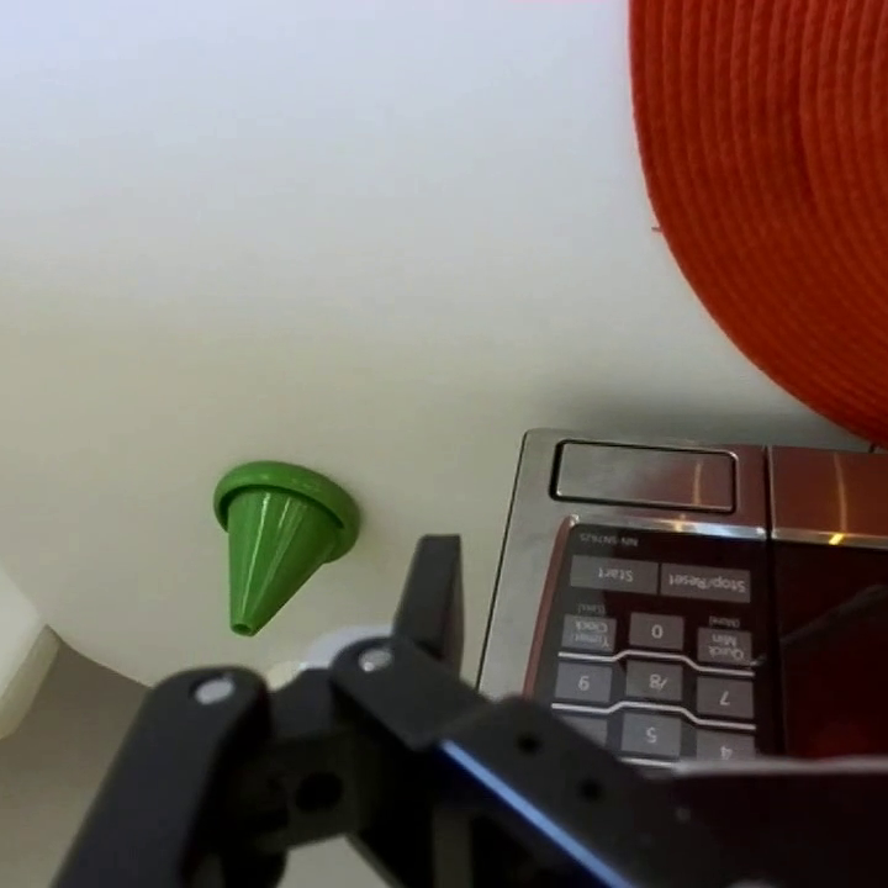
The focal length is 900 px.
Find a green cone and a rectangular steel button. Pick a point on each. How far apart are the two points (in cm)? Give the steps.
Green cone: pixel (283, 509), depth: about 41.1 cm
Rectangular steel button: pixel (612, 472), depth: about 31.9 cm
Offset across the image: about 14.3 cm
Depth offset = 41.1 - 31.9 = 9.2 cm
Total distance = sqrt(offset across the image^2 + depth offset^2) = sqrt(14.3^2 + 9.2^2) = 17.0 cm
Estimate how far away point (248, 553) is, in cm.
40.4
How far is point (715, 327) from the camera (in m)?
0.323
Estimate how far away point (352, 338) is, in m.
0.351
